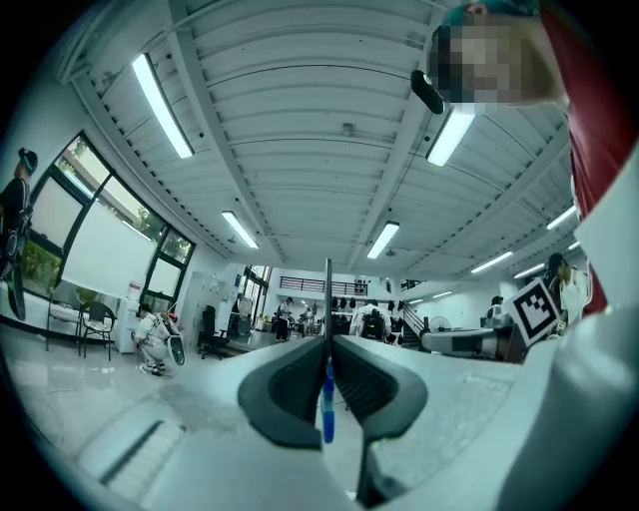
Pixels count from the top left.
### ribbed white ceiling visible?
yes

